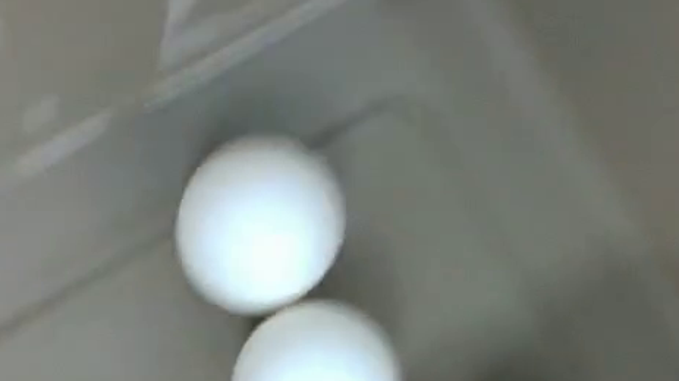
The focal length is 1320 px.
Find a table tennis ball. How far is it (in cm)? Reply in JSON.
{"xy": [263, 201], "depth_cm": 31.2}
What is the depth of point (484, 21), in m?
0.37
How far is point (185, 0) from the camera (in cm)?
30.5
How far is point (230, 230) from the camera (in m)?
0.31
